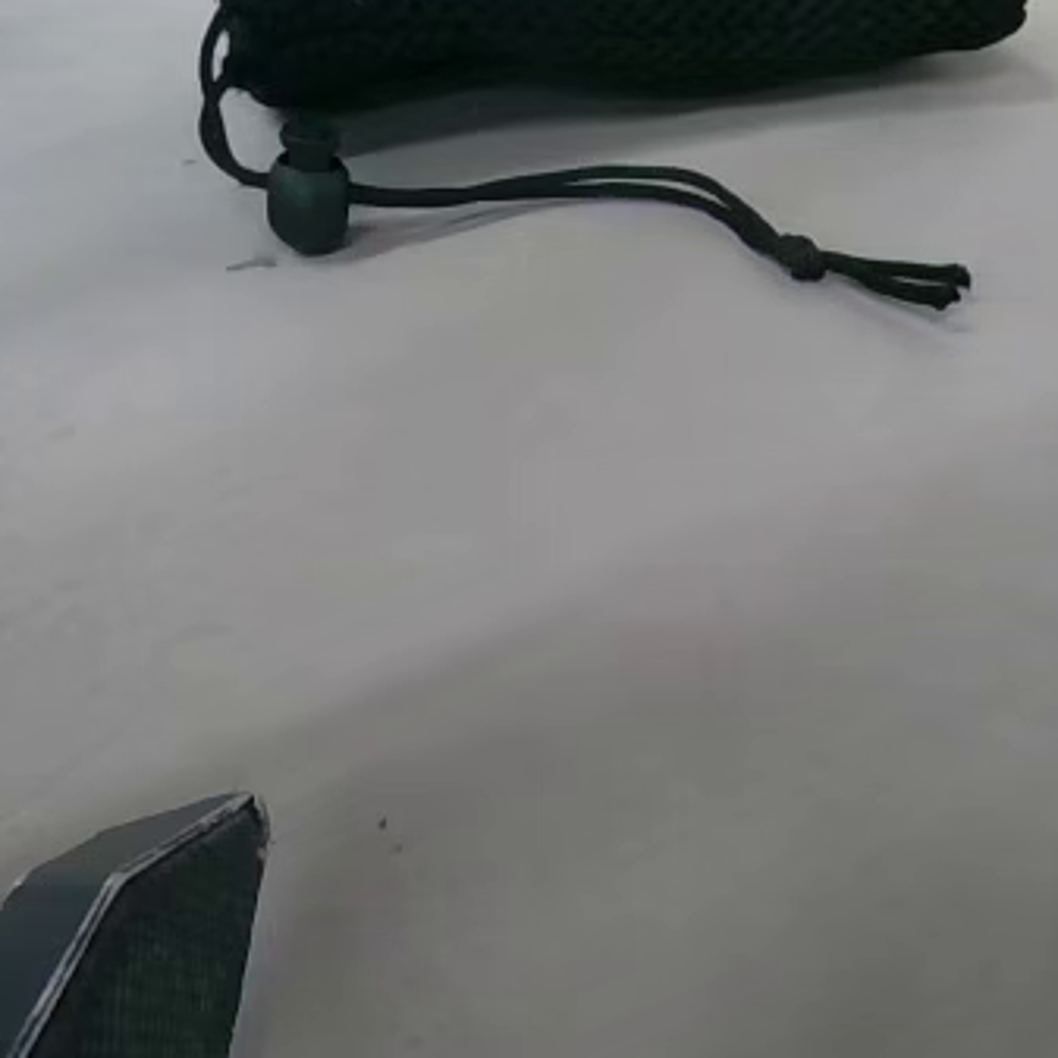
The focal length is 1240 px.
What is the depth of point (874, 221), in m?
0.195
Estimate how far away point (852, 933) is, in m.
0.104
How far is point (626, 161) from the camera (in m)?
0.218
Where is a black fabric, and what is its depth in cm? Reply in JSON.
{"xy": [331, 32], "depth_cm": 21.9}
